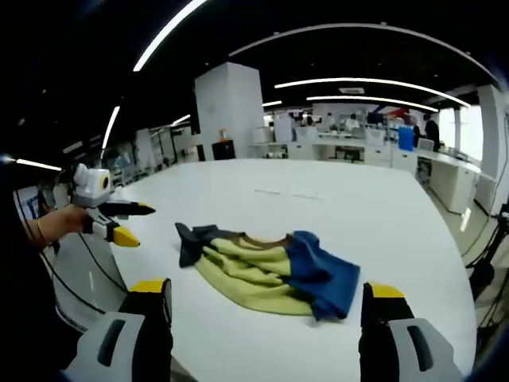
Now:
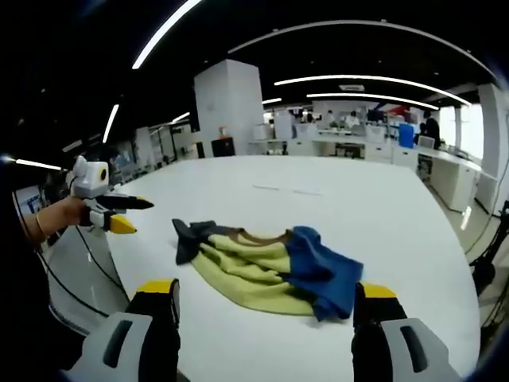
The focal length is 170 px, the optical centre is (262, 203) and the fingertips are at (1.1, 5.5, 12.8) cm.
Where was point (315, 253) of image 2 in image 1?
[314, 256]
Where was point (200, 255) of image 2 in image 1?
[202, 258]
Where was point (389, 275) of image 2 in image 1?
[386, 276]
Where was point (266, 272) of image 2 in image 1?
[267, 275]
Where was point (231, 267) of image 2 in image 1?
[233, 269]
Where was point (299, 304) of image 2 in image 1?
[299, 305]
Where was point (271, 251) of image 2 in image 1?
[272, 254]
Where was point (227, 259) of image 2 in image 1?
[229, 262]
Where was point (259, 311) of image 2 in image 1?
[260, 312]
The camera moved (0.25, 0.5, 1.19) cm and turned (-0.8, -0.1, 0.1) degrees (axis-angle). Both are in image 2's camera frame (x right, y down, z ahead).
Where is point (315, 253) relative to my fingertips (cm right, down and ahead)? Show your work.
Same point in image 1: (314, 256)
Lens distortion: small
Corrected for the turn = (314, 256) rotated by (0.8, 0.1, -0.1) degrees = (314, 253)
Disparity in x = 314 - 315 = -1 px, too small to triangulate
Depth ≈ 25.1 cm
Right of the camera ≈ 8.4 cm
Down from the camera ≈ 7.9 cm
From the fingertips = (right, down, depth) - fingertips = (8.4, 7.9, 25.1) - (1.1, 5.5, 12.8) = (7.3, 2.4, 12.3) cm
Would closing now pinch that exact spot? no
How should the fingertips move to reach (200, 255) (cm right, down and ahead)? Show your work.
Same point in image 1: (202, 258)
Lens distortion: small
Corrected for the turn = (202, 258) rotated by (0.8, 0.1, -0.1) degrees = (203, 255)
Disparity in x = 203 - 200 = 3 px, too small to triangulate
Depth ≈ 32.3 cm
Right of the camera ≈ -13.0 cm
Down from the camera ≈ 10.9 cm
From the fingertips = (right, down, depth) - fingertips = (-13.0, 10.9, 32.3) - (1.1, 5.5, 12.8) = (-14.1, 5.4, 19.5) cm
Would closing now pinch that exact spot? no
